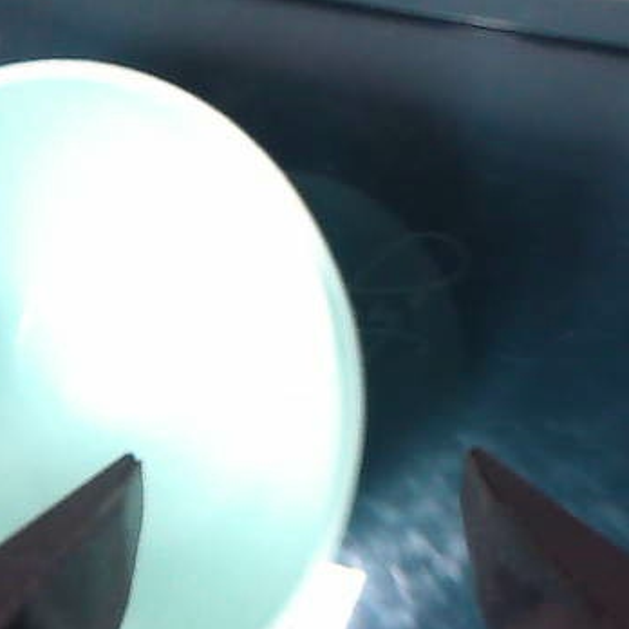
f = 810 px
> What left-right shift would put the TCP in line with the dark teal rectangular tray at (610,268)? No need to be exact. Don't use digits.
Six centimetres right
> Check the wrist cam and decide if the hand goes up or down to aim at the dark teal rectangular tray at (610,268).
Up
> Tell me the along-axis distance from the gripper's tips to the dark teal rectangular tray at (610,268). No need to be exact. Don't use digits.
Five centimetres
